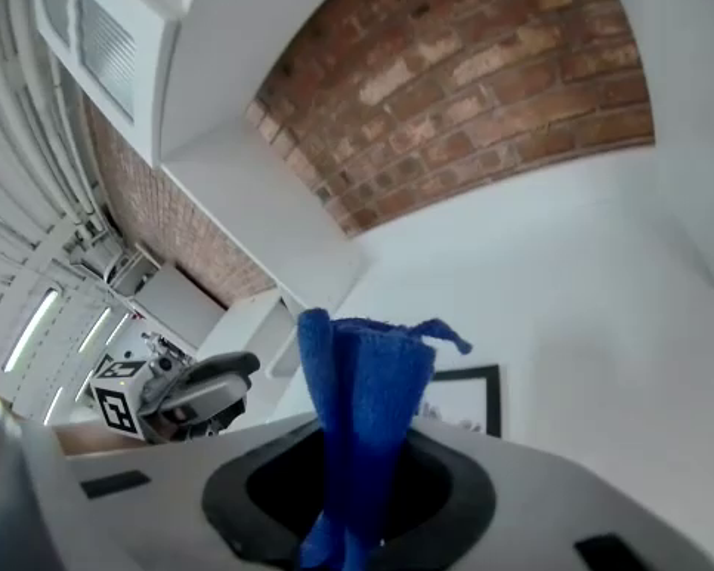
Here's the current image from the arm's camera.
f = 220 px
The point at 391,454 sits 6.6 centimeters from the camera.
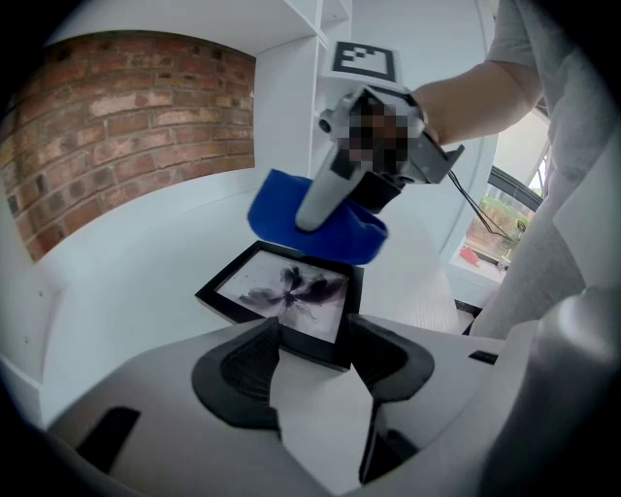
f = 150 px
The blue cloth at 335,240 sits 13.2 centimeters from the camera.
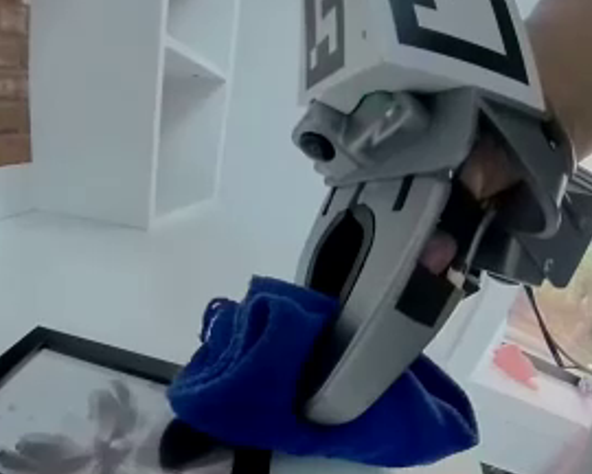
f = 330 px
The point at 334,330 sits 12.9 centimeters from the camera.
